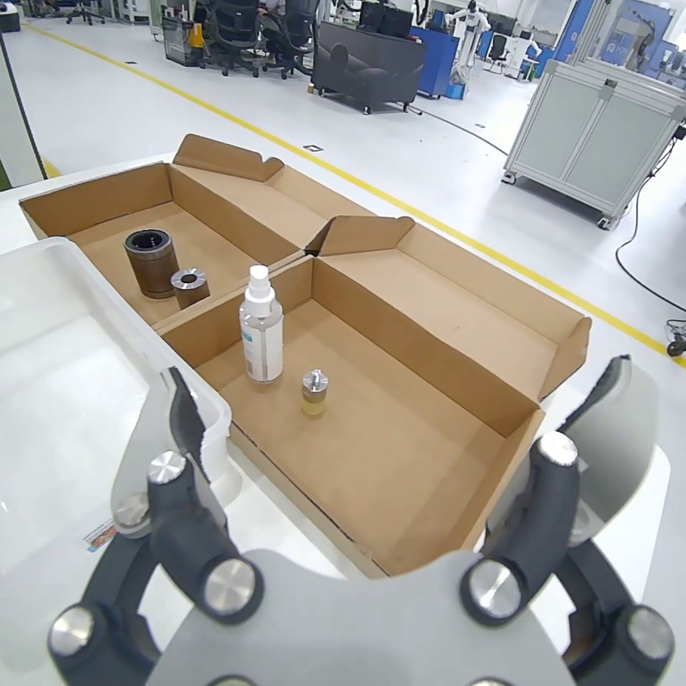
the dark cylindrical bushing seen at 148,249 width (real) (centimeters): 5
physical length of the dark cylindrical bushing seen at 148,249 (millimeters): 85
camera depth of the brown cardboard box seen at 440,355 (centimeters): 40
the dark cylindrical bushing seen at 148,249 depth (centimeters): 40
